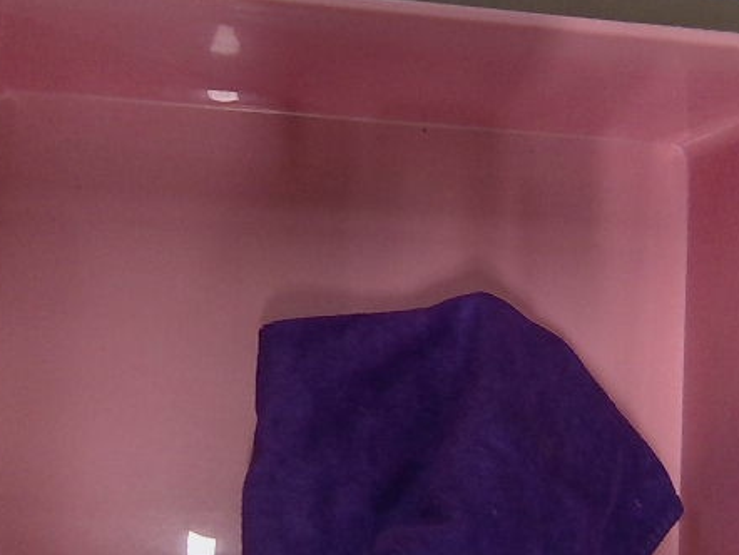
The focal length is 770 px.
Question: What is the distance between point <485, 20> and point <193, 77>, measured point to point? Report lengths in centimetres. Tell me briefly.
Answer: Straight-line distance, point <485, 20> to point <193, 77>: 12.2 centimetres.

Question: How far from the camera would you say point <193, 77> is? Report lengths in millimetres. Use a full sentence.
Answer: The range from the camera to point <193, 77> is 301 millimetres.

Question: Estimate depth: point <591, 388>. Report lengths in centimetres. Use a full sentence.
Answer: From the viewpoint of this photo, point <591, 388> is 33.4 centimetres away.

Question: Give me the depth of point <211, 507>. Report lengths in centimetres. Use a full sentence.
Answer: The range from the camera to point <211, 507> is 31.9 centimetres.

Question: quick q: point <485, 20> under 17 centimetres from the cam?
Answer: No.

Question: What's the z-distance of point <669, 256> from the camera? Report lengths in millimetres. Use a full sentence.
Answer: Point <669, 256> lies at roughly 348 millimetres from the camera.

